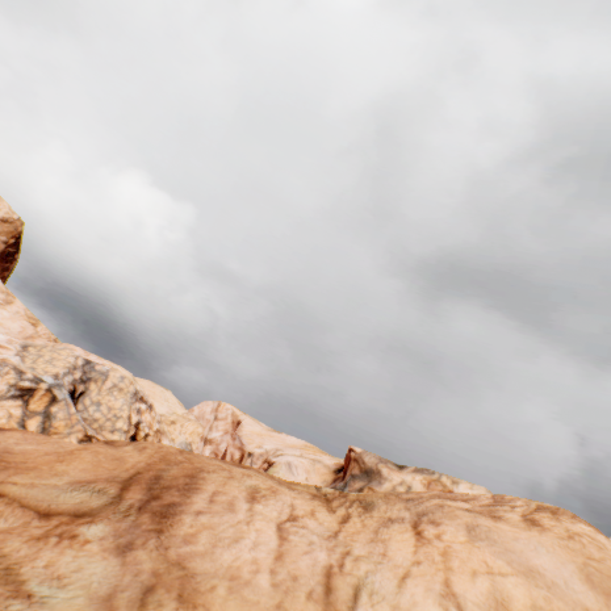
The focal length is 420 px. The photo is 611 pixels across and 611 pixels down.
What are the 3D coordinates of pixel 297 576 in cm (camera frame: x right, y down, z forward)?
(-9, 303, 453)

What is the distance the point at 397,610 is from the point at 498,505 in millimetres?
4352

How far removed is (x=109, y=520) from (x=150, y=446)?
267 cm

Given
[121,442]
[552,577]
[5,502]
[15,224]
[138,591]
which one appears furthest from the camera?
[15,224]

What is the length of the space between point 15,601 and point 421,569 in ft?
15.4

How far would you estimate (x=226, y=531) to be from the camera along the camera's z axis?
5.09 metres

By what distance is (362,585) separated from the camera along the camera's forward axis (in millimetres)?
5064

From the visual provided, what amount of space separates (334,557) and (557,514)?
5.15 metres

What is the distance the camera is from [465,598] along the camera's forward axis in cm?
503

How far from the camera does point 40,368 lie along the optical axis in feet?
104

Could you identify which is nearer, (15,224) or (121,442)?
(121,442)

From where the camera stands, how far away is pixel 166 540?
14.8ft

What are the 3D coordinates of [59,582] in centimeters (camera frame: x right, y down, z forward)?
(-201, 229, 333)

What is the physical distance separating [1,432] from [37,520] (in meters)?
1.87

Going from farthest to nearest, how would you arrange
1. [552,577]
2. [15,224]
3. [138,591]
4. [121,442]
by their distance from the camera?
[15,224] → [121,442] → [552,577] → [138,591]

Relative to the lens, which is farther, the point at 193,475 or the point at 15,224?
the point at 15,224

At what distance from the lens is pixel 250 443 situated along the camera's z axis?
1732 inches

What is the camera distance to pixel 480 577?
5.40 metres

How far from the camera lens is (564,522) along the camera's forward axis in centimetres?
766

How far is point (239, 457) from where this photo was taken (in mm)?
42797

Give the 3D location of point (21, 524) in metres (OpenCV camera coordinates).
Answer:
(-3.15, 2.46, 4.55)

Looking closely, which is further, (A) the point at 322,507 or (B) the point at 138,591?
(A) the point at 322,507

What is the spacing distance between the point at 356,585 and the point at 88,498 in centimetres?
358
